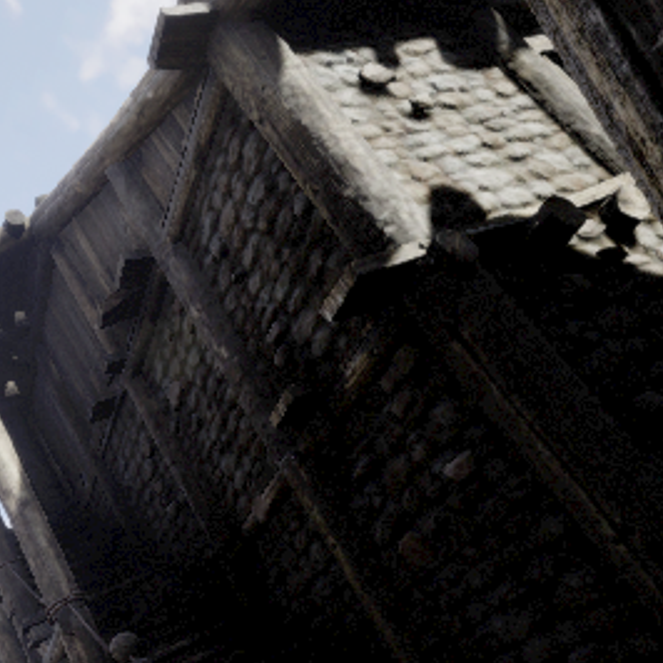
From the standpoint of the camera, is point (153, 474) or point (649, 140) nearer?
point (649, 140)

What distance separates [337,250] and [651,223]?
259cm

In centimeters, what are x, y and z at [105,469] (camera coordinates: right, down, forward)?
(-357, 215, 1206)

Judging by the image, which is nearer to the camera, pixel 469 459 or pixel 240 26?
pixel 469 459

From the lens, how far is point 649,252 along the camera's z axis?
277 inches

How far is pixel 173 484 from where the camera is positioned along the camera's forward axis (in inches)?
405

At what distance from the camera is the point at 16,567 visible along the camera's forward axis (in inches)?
412

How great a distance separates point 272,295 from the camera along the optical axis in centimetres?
748

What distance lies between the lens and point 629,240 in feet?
23.2

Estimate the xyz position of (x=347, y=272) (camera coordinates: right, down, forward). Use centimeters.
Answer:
(6, -35, 551)

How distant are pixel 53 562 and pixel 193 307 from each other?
330cm

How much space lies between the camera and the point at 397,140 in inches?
273

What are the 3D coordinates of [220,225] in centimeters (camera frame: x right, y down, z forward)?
(-112, -99, 799)

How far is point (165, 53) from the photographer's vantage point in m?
7.03

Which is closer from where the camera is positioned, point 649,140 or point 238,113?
point 649,140

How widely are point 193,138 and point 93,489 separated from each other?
726 cm

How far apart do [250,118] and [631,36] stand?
542 cm

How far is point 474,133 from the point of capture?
7.43m

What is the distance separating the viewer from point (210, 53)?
7224 millimetres

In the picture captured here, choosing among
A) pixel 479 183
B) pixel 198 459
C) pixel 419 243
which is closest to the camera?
pixel 419 243

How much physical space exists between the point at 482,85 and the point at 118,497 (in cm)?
754

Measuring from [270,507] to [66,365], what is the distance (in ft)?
19.0

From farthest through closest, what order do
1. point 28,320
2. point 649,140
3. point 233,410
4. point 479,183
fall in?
point 28,320, point 233,410, point 479,183, point 649,140
